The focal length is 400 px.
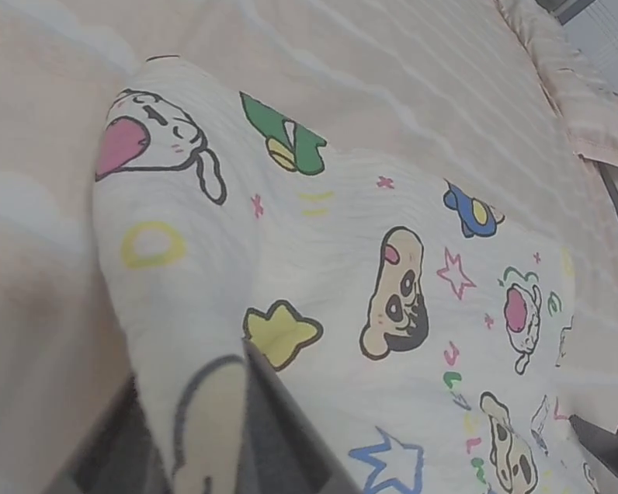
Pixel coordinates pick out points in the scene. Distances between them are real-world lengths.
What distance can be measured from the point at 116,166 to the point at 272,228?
0.156 feet

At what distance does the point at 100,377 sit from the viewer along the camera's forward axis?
0.330ft

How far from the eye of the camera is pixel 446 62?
0.42 meters

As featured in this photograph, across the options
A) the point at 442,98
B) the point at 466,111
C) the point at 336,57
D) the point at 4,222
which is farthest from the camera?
the point at 466,111

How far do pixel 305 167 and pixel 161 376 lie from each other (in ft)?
0.28

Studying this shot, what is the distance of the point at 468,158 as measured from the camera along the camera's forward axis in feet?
1.11

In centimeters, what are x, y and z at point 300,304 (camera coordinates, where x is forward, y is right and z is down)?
(11.4, -0.2, 1.6)

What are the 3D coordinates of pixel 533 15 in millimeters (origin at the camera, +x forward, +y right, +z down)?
(994, 683, -598)

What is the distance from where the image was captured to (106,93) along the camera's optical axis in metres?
0.12

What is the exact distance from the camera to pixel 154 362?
0.242 feet

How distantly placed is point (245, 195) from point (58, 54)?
8.8cm

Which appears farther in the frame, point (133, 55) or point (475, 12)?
point (475, 12)

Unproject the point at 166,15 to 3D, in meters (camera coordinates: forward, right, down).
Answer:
(0.156, -0.063, -0.105)

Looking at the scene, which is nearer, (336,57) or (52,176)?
(52,176)

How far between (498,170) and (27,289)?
1.300 feet

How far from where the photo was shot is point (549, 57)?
2.927ft

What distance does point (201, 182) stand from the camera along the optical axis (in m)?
0.10

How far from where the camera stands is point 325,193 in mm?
139

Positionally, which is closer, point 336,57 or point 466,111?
point 336,57

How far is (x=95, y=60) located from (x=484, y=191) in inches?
12.23

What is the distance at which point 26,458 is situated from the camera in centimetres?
8.1

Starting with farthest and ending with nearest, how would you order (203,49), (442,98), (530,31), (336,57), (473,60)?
(530,31) → (473,60) → (442,98) → (336,57) → (203,49)

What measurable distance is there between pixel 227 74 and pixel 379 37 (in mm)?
198
